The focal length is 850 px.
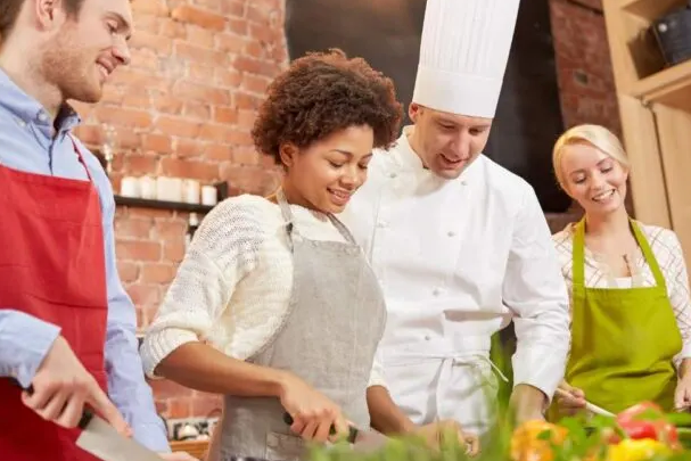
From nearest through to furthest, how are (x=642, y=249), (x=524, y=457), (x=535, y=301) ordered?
(x=524, y=457) → (x=535, y=301) → (x=642, y=249)

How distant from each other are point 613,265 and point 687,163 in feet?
3.97

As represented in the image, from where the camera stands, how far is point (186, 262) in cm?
126

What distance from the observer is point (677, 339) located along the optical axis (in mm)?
2228

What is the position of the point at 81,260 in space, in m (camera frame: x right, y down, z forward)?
(-0.36, 0.04, 1.16)

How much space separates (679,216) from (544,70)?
4.62 feet

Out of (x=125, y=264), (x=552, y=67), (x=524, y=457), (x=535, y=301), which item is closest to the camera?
(x=524, y=457)

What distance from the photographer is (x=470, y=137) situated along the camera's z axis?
1.63 metres

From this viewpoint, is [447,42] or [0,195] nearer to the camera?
[0,195]

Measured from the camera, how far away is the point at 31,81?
122cm

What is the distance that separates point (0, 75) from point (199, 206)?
2122 mm

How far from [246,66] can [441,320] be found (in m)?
2.32

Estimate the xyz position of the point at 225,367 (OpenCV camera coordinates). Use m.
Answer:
(-0.16, 0.18, 1.14)

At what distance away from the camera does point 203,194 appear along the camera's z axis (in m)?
3.34

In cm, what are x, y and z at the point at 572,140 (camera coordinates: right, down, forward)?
(64, -25, 238)

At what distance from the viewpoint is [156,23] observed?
3.47m

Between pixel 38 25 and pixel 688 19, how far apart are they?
2.62 meters

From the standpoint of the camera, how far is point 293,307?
1.27 m

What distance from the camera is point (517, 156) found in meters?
4.06

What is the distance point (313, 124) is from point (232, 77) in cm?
233

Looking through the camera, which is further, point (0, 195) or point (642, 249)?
point (642, 249)

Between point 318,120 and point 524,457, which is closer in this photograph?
point 524,457

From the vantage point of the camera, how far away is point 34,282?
1.10 meters
